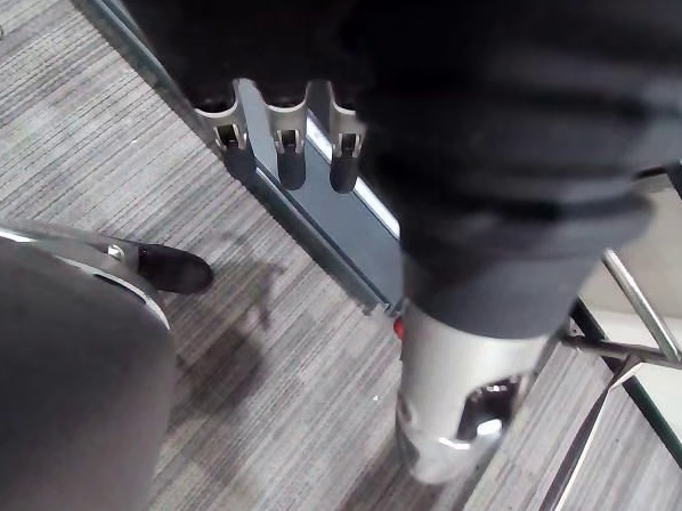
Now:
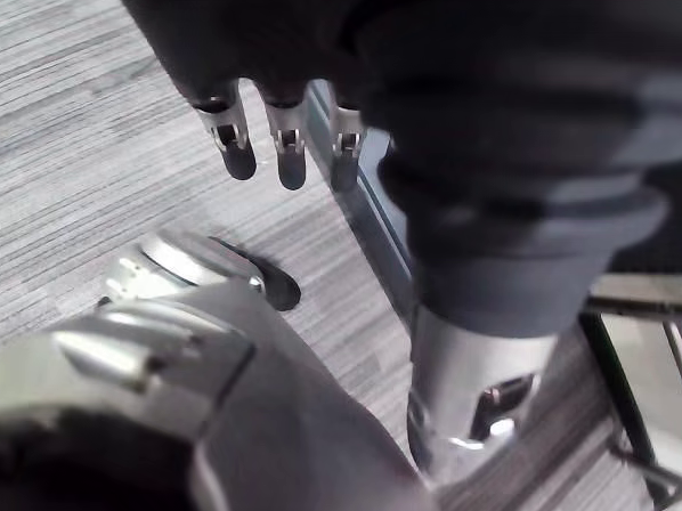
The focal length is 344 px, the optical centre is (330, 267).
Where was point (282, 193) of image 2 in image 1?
[161, 170]
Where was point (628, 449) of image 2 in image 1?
[579, 335]
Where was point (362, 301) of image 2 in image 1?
[279, 262]
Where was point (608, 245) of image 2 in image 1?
on the gripper
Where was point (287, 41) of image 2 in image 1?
on the gripper
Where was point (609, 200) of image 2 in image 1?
on the gripper
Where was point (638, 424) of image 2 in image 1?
[581, 312]
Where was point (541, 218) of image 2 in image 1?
on the gripper
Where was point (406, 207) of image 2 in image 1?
on the gripper
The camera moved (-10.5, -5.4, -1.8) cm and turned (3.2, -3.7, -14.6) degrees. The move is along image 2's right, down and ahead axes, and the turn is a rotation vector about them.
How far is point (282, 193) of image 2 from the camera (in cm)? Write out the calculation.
Match in image 1: (161, 170)
Lens distortion: small
Without the rotation = (161, 170) rotated by (-3.2, 3.7, 14.6) degrees = (216, 158)
Disparity in x = 216 - 282 = -66 px
Pixels from centre = 216 - 330 = -114 px
Depth = (focal length * move right - pixels from centre * move ahead) / disparity = (344 * (-10.5) - (-114) * (-1.8)) / (-66) = (-3612 - 205.2) / (-66) = -3817.2 / (-66) = 57.8 cm
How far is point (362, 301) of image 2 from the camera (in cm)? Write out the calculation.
Match in image 1: (279, 262)
Lens distortion: small
Without the rotation = (279, 262) rotated by (-3.2, 3.7, 14.6) degrees = (302, 271)
Disparity in x = 302 - 362 = -60 px
Pixels from centre = 302 - 330 = -28 px
Depth = (focal length * move right - pixels from centre * move ahead) / disparity = (344 * (-10.5) - (-28) * (-1.8)) / (-60) = (-3612 - 50.4) / (-60) = -3662.4 / (-60) = 61.0 cm
